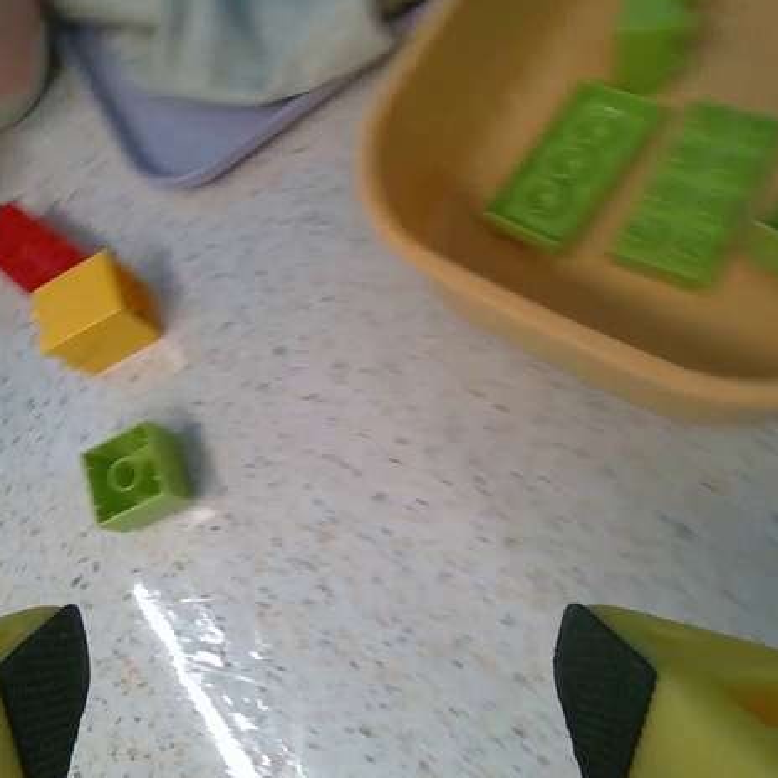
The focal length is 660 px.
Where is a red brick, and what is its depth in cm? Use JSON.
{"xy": [24, 247], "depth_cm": 30.3}
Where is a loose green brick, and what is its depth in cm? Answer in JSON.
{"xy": [136, 475], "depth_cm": 25.2}
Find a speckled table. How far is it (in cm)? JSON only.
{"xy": [409, 540], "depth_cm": 22.8}
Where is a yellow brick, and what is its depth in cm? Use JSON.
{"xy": [96, 311], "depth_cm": 26.3}
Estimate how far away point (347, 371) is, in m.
0.255
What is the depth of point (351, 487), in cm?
24.0
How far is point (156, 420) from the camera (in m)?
0.276
